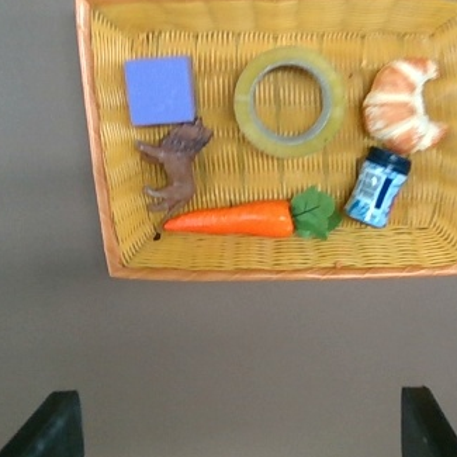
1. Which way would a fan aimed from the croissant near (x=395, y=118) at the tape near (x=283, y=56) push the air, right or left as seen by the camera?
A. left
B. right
A
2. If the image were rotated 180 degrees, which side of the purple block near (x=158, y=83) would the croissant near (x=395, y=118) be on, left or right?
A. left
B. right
A
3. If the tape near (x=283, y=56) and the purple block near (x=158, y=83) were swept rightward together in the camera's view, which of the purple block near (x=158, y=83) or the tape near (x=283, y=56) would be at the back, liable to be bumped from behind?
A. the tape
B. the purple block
B
